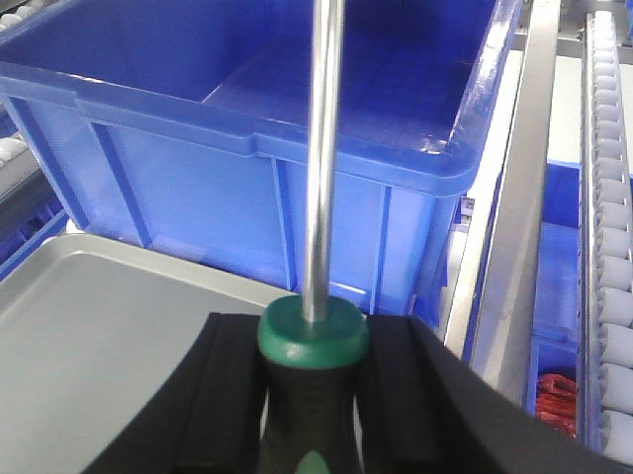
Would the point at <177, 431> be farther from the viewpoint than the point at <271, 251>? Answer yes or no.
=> No.
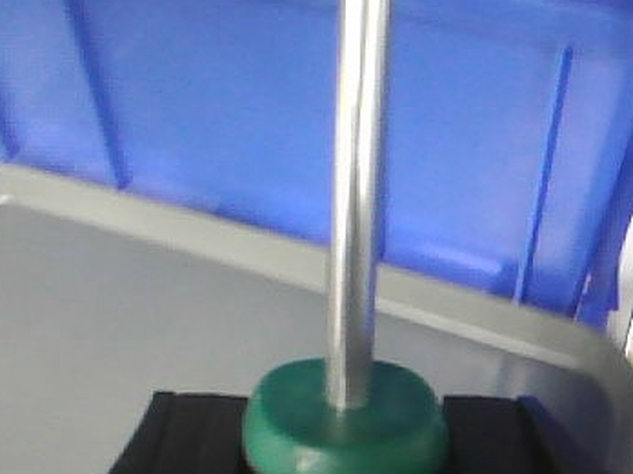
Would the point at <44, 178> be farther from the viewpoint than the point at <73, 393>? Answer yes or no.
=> Yes.
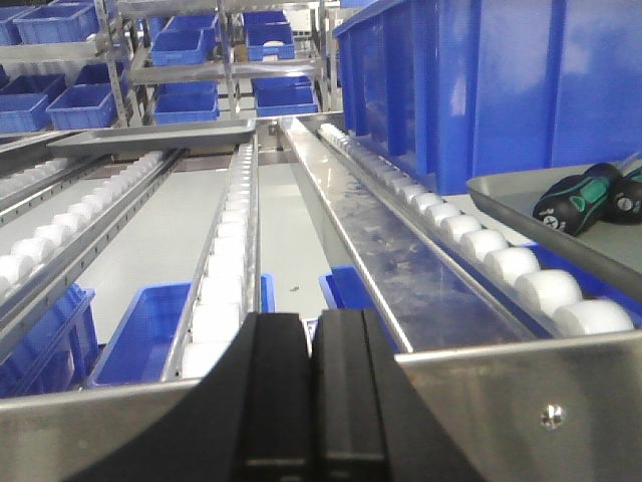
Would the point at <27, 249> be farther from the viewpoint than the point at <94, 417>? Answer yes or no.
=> Yes.
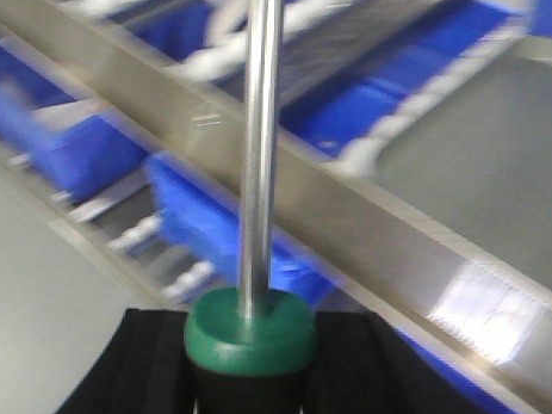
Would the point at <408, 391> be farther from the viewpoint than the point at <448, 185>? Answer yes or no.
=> No.
